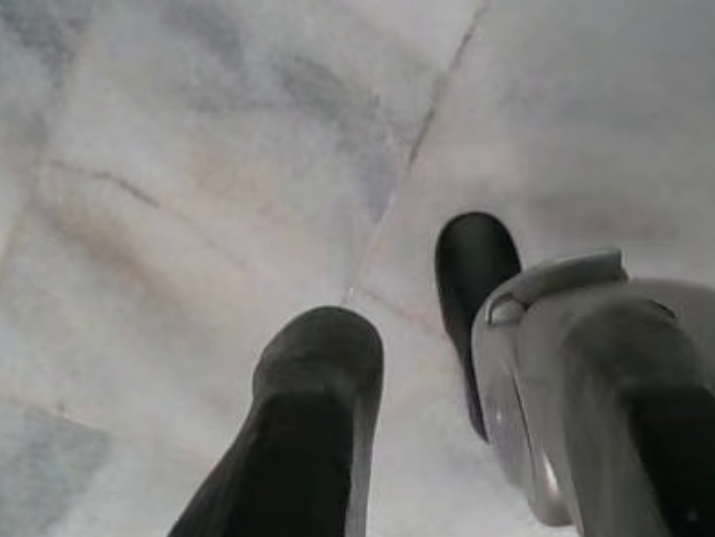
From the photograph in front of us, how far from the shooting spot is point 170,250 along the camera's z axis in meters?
0.60

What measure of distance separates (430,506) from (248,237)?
26.1 centimetres

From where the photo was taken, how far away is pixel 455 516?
0.59m

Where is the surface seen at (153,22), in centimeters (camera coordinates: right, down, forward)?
(-15.4, -18.7, 59.2)

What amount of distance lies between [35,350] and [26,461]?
0.302 feet

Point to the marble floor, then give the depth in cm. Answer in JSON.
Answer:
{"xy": [104, 155], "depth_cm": 59.9}

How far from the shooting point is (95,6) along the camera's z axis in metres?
0.59

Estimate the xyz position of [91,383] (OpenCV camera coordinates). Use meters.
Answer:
(-0.212, 0.093, 0.607)

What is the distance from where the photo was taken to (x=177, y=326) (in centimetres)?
60.0

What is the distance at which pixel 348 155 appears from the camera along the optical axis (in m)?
0.58

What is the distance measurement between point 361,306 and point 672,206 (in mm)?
256

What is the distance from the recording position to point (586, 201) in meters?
0.57

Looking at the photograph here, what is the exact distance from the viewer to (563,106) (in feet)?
1.86

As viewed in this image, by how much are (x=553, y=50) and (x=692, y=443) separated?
54.6cm

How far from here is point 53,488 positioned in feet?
2.01
